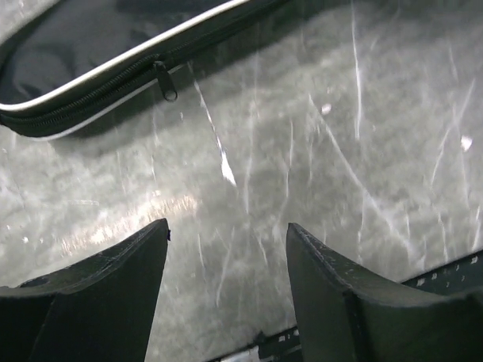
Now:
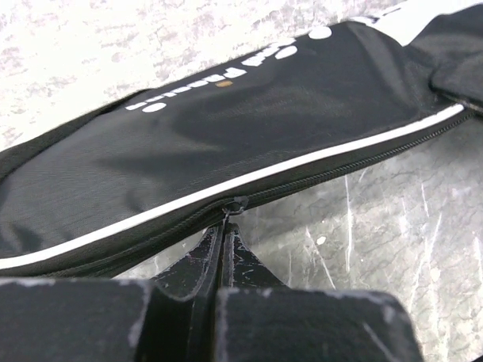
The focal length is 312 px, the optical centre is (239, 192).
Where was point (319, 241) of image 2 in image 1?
[324, 110]
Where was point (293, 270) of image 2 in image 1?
[295, 138]
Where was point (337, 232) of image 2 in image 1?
[345, 100]
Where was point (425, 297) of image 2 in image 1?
[453, 167]
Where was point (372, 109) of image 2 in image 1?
out of view
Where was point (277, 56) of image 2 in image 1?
out of view
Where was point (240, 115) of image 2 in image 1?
out of view
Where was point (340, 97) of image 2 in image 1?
out of view
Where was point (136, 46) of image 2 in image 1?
out of view
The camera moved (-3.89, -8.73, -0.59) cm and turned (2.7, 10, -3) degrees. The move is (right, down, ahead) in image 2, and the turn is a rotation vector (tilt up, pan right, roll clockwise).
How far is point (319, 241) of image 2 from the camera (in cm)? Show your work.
Same point in image 1: (324, 110)
Lens distortion: small
With the camera's turn undone = (324, 110) rotated by (-2.7, -10, 3) degrees = (271, 131)
Shift in y = 131 - 241 = -110 px
Pixels from centre = 131 - 192 = -61 px
Depth = (focal length * move down - pixels from centre * move ahead) / shift = (312 * (-8.73) - (-61) * (-0.59)) / (-110) = (-2723.76 - 35.99) / (-110) = -2759.75 / (-110) = 25.1 cm
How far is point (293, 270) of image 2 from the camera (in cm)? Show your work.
Same point in image 1: (295, 138)
Lens distortion: small
With the camera's turn undone = (295, 138) rotated by (-2.7, -10, 3) degrees = (242, 155)
Shift in y = 155 - 270 = -115 px
Pixels from centre = 155 - 192 = -37 px
Depth = (focal length * move down - pixels from centre * move ahead) / shift = (312 * (-8.73) - (-37) * (-0.59)) / (-115) = (-2723.76 - 21.83) / (-115) = -2745.59 / (-115) = 23.9 cm
